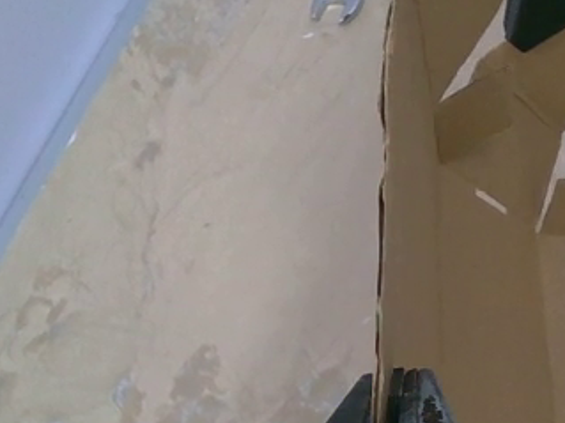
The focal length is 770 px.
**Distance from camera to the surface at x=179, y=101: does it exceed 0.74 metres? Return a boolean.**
false

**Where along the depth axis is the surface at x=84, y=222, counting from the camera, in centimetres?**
approximately 55 centimetres

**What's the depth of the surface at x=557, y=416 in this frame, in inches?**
approximately 14 inches

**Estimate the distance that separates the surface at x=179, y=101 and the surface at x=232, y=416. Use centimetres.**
approximately 23 centimetres

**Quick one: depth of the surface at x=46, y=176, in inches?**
approximately 23 inches

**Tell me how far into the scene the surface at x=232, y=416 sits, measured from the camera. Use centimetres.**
approximately 45 centimetres

